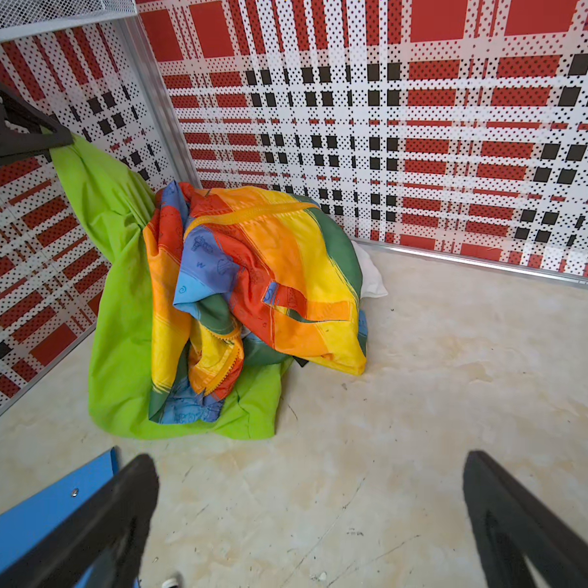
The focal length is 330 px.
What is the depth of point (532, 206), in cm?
52.3
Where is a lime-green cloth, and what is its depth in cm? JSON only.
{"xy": [110, 194], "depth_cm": 34.5}
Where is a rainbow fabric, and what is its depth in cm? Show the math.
Location: (231, 292)
Opposite edges: (102, 297), (356, 259)
Size in the image = sqrt((356 - 102)**2 + (297 - 259)**2) = 257 px
Physical size ~ 29.5 cm
Depth = focal length * physical size / size in the image = 330 * 29.5 / 257 = 37.9 cm
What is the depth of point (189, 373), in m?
0.40
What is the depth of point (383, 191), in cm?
61.8
